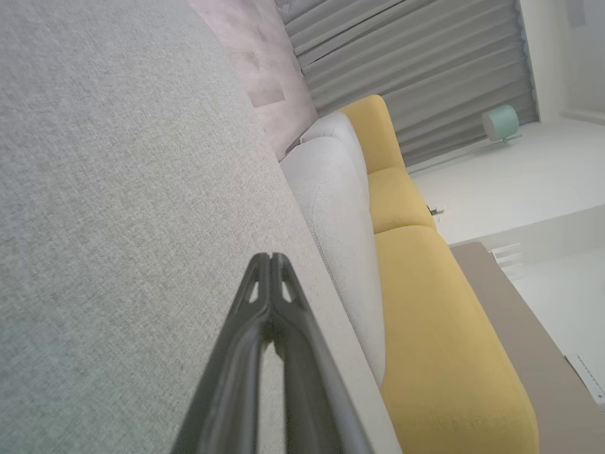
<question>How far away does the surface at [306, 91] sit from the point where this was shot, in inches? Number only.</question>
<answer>127.8</answer>
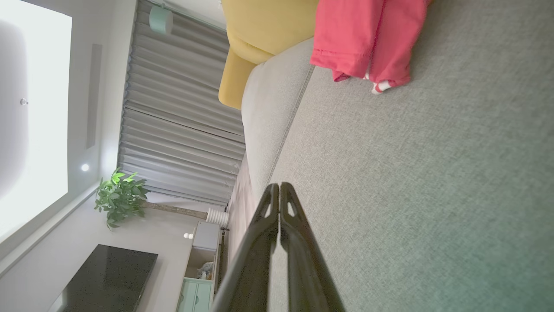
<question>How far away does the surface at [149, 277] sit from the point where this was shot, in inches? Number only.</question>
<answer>96.7</answer>
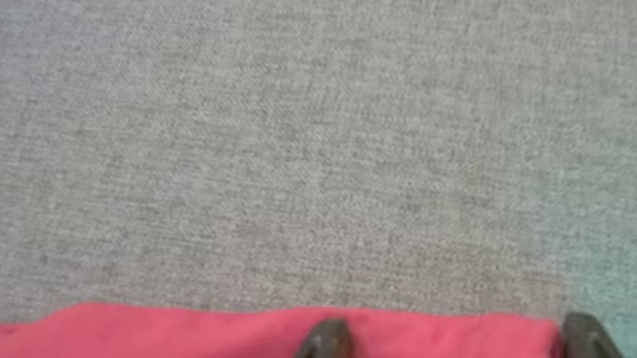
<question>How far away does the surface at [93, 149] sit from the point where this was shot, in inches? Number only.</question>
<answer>5.4</answer>
